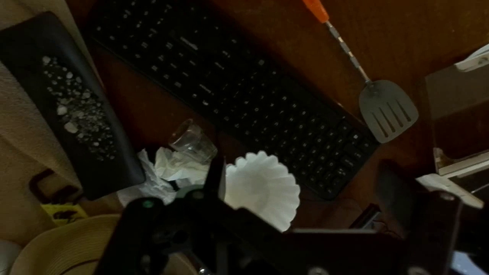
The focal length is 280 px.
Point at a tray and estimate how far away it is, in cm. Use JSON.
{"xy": [101, 175], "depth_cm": 43.6}
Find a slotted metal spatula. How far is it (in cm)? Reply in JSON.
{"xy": [387, 103], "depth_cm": 42.4}
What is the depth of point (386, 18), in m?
0.399
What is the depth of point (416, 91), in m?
0.437
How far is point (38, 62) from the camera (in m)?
0.384
